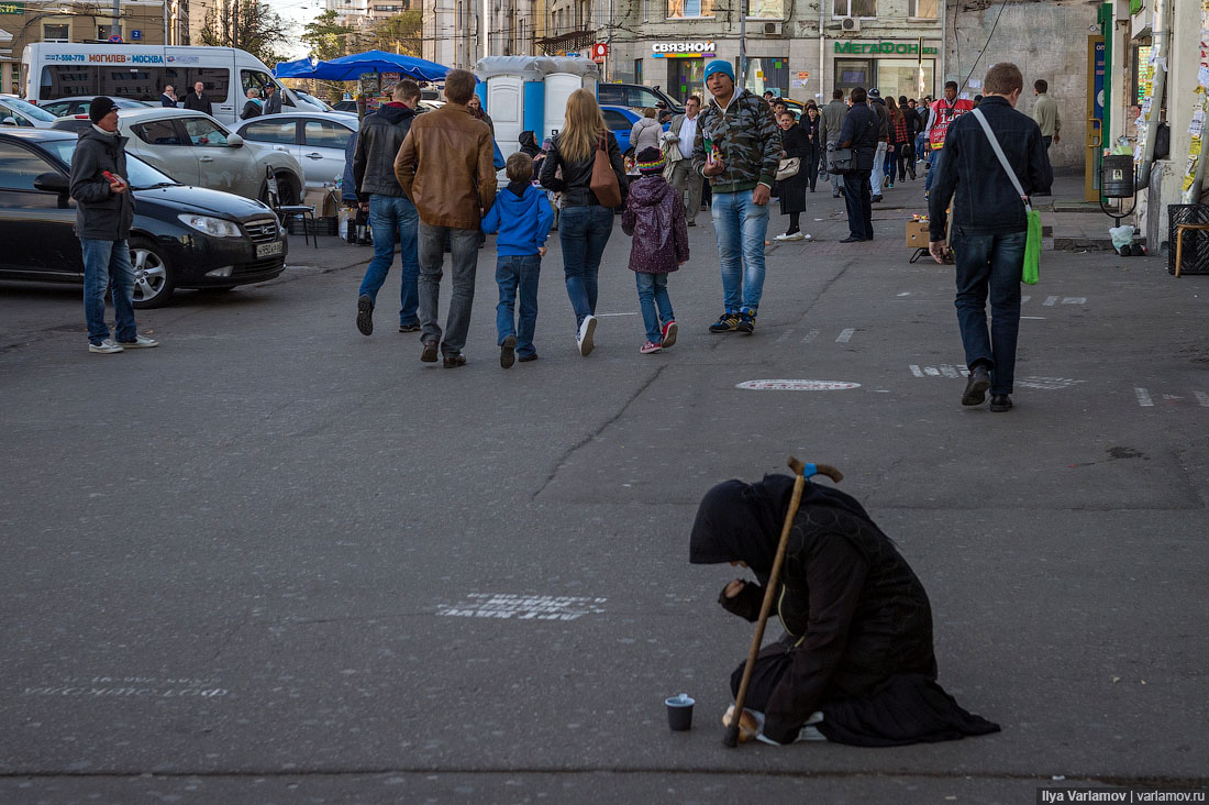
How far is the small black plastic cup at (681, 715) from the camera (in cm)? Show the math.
Opposite edges: (679, 694), (679, 732)
Physical size ~ 9.8 cm
Apparent size = 732 - 694 = 38 px
Focal length ~ 1450 px
Depth = focal length * physical size / apparent size = 1450 * 9.8 / 38 = 373.9 cm
